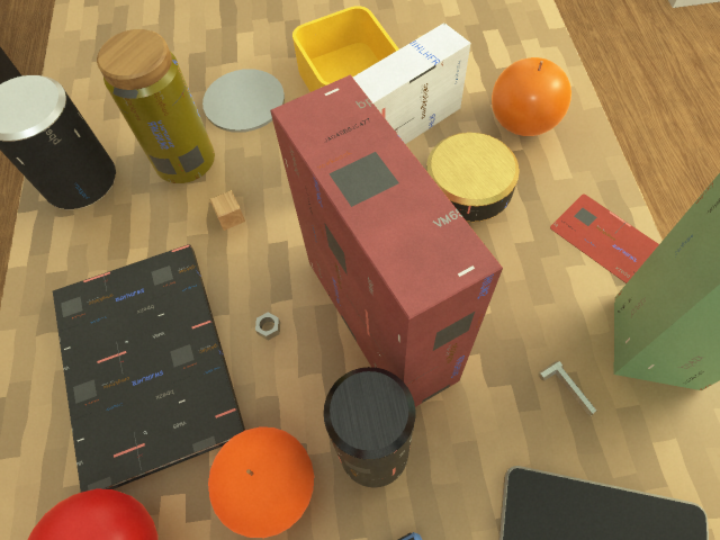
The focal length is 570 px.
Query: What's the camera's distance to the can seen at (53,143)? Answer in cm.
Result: Approx. 48.4 cm.
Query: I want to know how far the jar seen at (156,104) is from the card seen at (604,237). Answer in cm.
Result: Approx. 41.1 cm.
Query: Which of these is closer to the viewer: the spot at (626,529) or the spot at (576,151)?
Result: The spot at (626,529).
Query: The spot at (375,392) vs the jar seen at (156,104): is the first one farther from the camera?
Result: No.
